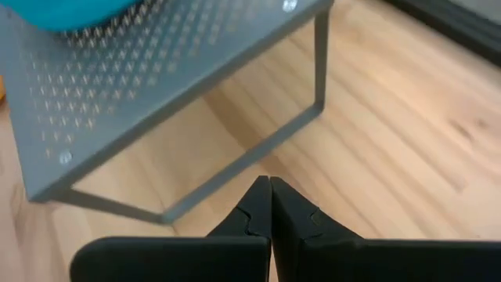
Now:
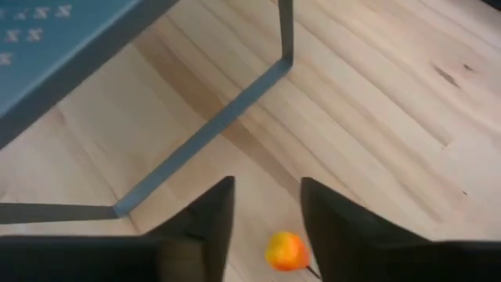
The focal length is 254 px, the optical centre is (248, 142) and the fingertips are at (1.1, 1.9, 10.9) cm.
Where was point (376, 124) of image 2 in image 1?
[395, 167]
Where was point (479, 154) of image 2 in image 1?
[493, 202]
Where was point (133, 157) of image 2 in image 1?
[181, 174]
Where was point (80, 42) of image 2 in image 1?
[184, 86]
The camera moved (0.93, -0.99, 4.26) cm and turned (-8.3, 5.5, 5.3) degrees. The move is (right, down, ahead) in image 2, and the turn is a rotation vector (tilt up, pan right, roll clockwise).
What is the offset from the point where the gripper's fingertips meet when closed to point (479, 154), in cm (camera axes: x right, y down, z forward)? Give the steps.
In image 1: (493, 202)
Lens distortion: small
Corrected for the turn = (493, 202) rotated by (8.3, -5.5, -5.3) degrees = (449, 142)
Shift in x = 449 - 479 = -30 px
Pixels from centre = 449 - 248 = 201 px
Depth = (focal length * move right - pixels from centre * move ahead) / shift = (254 * 0.93 - 201 * 4.26) / (-30) = (236.22 - 856.26) / (-30) = -620.04 / (-30) = 20.7 cm
Right of the camera ~ 19.1 cm
Down from the camera ~ 1.0 cm
From the fingertips = (right, down, depth) - fingertips = (19.1, 1.0, 20.7) - (1.1, 1.9, 10.9) = (18.0, -0.9, 9.8) cm
Between the fingers? no
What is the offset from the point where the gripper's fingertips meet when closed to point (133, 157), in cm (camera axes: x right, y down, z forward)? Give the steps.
In image 1: (181, 174)
Lens distortion: small
Corrected for the turn = (181, 174) rotated by (8.3, -5.5, -5.3) degrees = (157, 145)
Shift in x = 157 - 133 = 24 px
Pixels from centre = 157 - 248 = -91 px
Depth = (focal length * move right - pixels from centre * move ahead) / shift = (254 * 0.93 - (-91) * 4.26) / 24 = (236.22 - (-387.66)) / 24 = 623.88 / 24 = 26.0 cm
Right of the camera = (x - centre x) * depth / focal length = (133 - 248) * 26.0 / 254 = -11.8 cm
Down from the camera = (y - centre y) * depth / focal length = (157 - 142) * 26.0 / 254 = 1.5 cm
From the fingertips = (right, down, depth) - fingertips = (-11.8, 1.5, 26.0) - (1.1, 1.9, 10.9) = (-12.9, -0.4, 15.1) cm
Between the fingers? no
